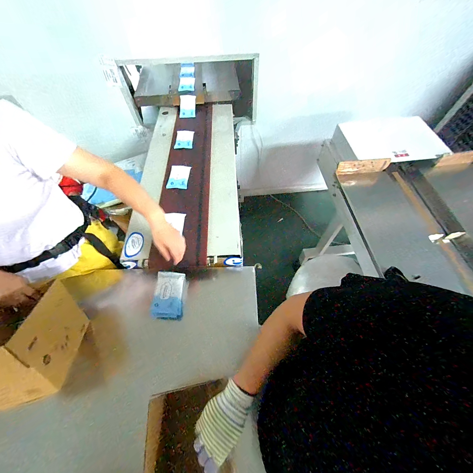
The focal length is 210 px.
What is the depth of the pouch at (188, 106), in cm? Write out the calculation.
Endpoints: (187, 94), (187, 118)
Real size ≈ 14.0 cm
Size in the image = 118 - 94 = 24 px
Depth = focal length × real size / size in the image = 210 × 14.0 / 24 = 122.5 cm
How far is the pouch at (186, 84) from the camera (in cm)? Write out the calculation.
Endpoints: (179, 84), (194, 84)
Real size ≈ 9.7 cm
Size in the image = 194 - 179 = 15 px
Depth = focal length × real size / size in the image = 210 × 9.7 / 15 = 135.8 cm
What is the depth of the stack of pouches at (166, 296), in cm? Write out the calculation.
Endpoints: (168, 271), (168, 319)
Real size ≈ 15.9 cm
Size in the image = 319 - 271 = 48 px
Depth = focal length × real size / size in the image = 210 × 15.9 / 48 = 69.6 cm
